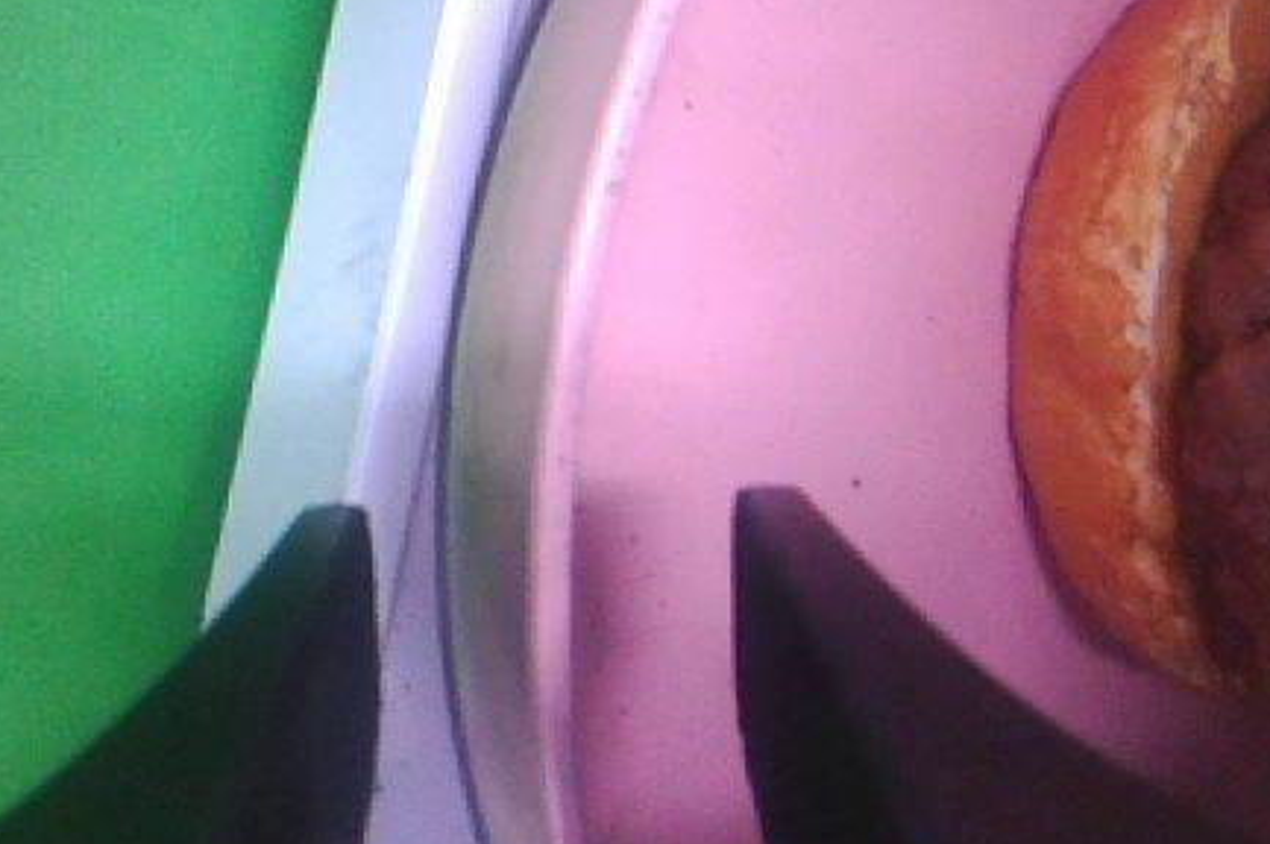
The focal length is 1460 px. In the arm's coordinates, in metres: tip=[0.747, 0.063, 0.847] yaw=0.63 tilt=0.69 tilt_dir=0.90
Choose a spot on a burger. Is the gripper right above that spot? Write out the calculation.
Burger: pixel (1242, 420)
Where the gripper would land: (518, 583)
Gap right in the image ≈ 0.109 m
Gap up in the image ≈ -0.007 m (measured parallel to the ground, though from here the point appears above the landing spot)
Image right, in the arm's axes = (cos(yaw), sin(yaw)) = (cos(0.63), sin(0.63)) = (0.808, 0.589)
Image up, in the arm's axes = (-sin(yaw), cos(yaw)) = (-0.589, 0.808)
Move = gap right * image right + gap up * image up = 0.109 * (0.808, 0.589) + (-0.007) * (-0.589, 0.808) = (0.092, 0.059) m
Target = tip + move = (0.747, 0.063) + (0.092, 0.059) = (0.839, 0.122) m
Length of the move = sqrt(0.092^2 + 0.059^2) = 0.109 m
Lined up (within 0.02 m)? 0.109 >= 0.02, so no
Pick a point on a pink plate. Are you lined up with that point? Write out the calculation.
Pink plate: pixel (834, 241)
Where the gripper would land: (518, 583)
Gap right in the image ≈ 0.075 m
Gap up in the image ≈ 0.015 m
Image right, in the arm's axes = (cos(yaw), sin(yaw)) = (cos(0.63), sin(0.63)) = (0.808, 0.589)
Image up, in the arm's axes = (-sin(yaw), cos(yaw)) = (-0.589, 0.808)
Move = gap right * image right + gap up * image up = 0.075 * (0.808, 0.589) + 0.015 * (-0.589, 0.808) = (0.052, 0.056) m
Target = tip + move = (0.747, 0.063) + (0.052, 0.056) = (0.799, 0.119) m
Length of the move = sqrt(0.052^2 + 0.056^2) = 0.076 m
Lined up (within 0.02 m)? 0.076 >= 0.02, so no
